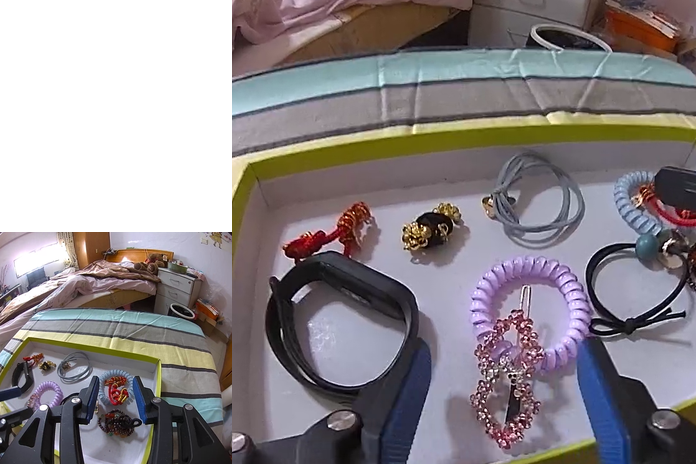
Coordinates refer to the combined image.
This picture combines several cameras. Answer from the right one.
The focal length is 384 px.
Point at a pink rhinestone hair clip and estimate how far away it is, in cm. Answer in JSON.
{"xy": [509, 372], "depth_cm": 14.0}
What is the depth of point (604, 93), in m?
0.298
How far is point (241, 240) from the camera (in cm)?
14.4
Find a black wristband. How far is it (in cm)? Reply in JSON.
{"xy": [343, 328], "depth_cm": 14.6}
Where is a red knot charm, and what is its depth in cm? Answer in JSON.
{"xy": [341, 233], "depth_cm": 15.8}
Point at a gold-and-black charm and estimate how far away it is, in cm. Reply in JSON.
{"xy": [430, 232], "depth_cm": 16.7}
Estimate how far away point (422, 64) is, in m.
0.289
